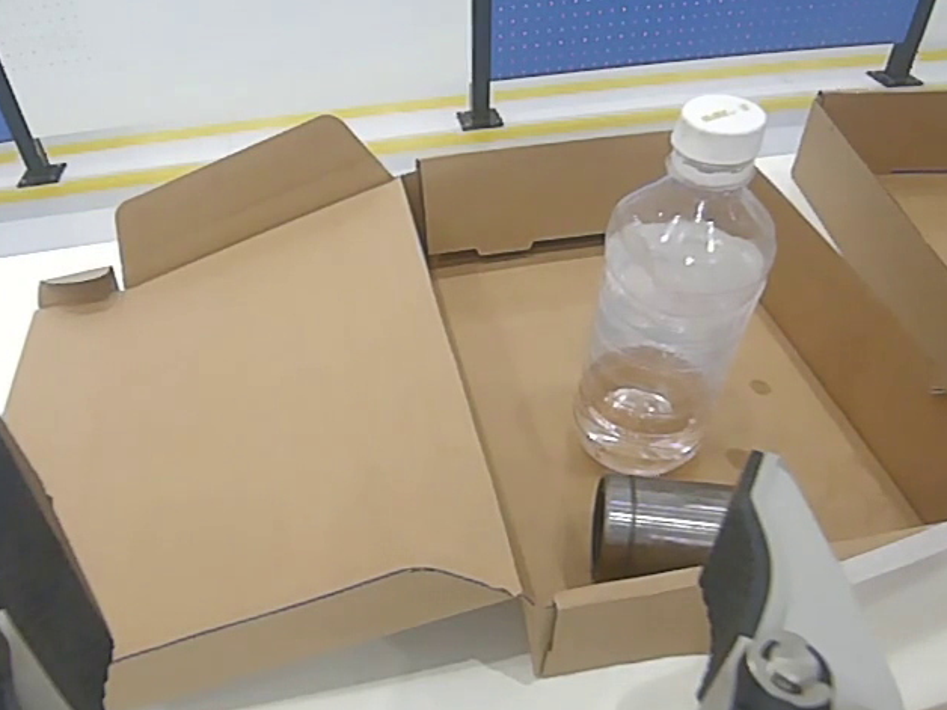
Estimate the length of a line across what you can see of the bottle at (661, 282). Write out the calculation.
Physical size ≈ 6.1 cm
Opposite edges: (603, 272), (760, 299)
Size in pixels = √((760 - 603)² + (299 - 272)²) = 159 px
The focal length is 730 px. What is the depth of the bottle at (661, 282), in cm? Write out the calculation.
Depth = focal length × physical size / size in pixels = 730 × 6.1 / 159 = 28.0 cm
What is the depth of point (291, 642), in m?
0.26
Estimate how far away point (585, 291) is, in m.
0.47
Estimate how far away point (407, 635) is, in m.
0.33
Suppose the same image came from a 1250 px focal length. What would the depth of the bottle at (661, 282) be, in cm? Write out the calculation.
Depth = focal length × physical size / size in pixels = 1250 × 6.1 / 159 = 48.0 cm
